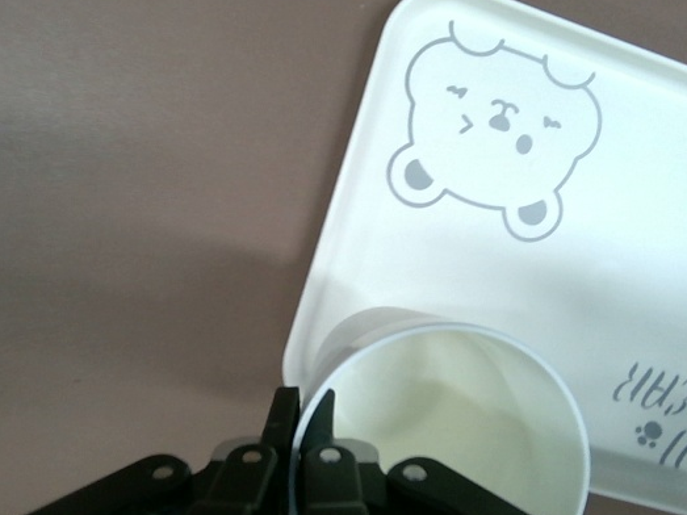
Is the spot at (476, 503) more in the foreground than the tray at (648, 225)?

Yes.

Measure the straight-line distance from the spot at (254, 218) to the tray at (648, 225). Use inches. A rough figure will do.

Around 8 in.

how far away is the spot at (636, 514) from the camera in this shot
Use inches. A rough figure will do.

Around 12 in.

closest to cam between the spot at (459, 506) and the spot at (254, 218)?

The spot at (459, 506).

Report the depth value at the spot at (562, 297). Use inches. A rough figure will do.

Around 11 in.

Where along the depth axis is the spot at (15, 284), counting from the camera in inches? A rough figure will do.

Around 9 in.

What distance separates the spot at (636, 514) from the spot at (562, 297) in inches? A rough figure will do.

Around 5 in.

